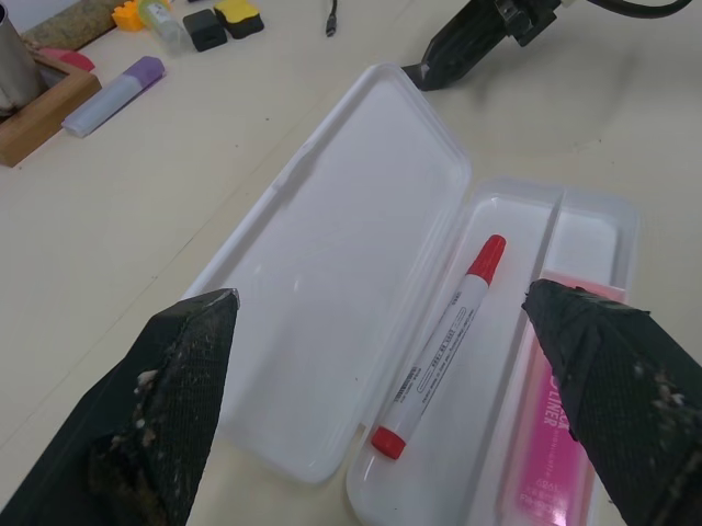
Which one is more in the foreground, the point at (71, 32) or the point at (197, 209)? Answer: The point at (197, 209).
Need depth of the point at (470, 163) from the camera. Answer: About 0.262 m.
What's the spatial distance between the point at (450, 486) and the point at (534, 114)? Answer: About 0.254 m.
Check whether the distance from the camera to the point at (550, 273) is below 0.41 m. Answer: Yes.
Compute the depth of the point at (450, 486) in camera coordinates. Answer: About 0.173 m.
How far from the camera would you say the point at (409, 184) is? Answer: About 0.234 m.
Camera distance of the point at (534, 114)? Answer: About 0.306 m.
